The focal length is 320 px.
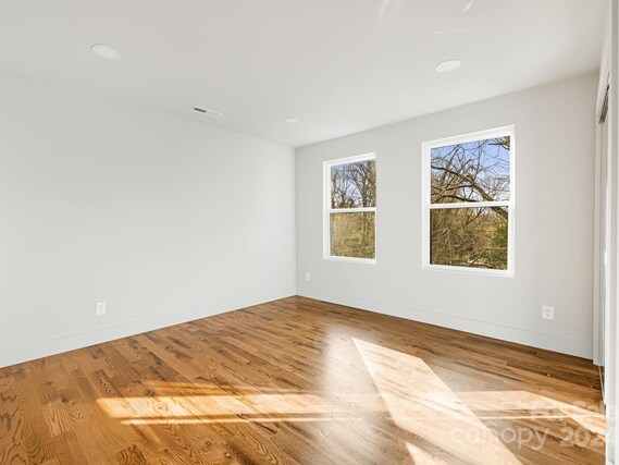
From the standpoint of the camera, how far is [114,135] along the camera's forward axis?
126 inches

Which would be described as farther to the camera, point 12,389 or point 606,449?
point 12,389

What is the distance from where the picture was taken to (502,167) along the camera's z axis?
133 inches

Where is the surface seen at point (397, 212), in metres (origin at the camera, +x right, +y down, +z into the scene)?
(1.09, -0.24, 4.06)

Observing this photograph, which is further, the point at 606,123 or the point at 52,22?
the point at 606,123

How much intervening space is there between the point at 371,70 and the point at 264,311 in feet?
10.3

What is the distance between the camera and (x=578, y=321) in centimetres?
291

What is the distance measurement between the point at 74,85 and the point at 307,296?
394cm

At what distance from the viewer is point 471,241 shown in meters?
3.60

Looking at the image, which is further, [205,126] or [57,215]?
[205,126]

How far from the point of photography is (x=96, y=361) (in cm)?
272

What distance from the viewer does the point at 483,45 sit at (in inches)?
91.6

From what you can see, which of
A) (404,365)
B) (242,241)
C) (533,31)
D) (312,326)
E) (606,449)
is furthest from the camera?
(242,241)

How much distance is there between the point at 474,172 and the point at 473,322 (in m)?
1.62

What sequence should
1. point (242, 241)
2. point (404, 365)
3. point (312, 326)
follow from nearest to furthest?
point (404, 365)
point (312, 326)
point (242, 241)

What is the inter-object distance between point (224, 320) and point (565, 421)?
10.6 ft

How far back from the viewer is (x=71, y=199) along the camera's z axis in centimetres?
292

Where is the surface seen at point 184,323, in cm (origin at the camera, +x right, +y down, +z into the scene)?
(-150, 109, 376)

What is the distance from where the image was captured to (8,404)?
2048mm

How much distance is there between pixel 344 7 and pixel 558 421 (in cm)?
276

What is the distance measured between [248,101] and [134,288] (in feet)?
7.66

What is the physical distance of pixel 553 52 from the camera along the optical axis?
246cm

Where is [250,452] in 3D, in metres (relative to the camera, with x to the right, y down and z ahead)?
(-0.31, 1.15, 1.66)
